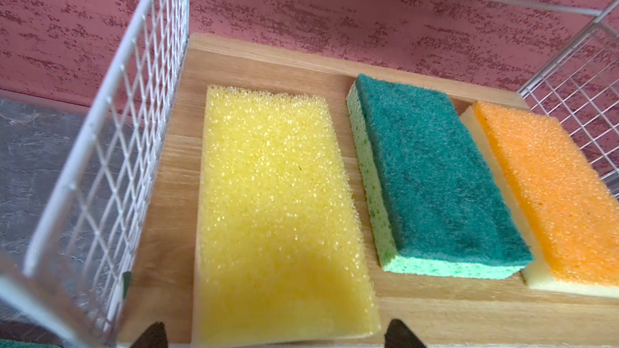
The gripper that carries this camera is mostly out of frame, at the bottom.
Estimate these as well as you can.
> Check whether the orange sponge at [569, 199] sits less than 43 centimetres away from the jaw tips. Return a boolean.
true
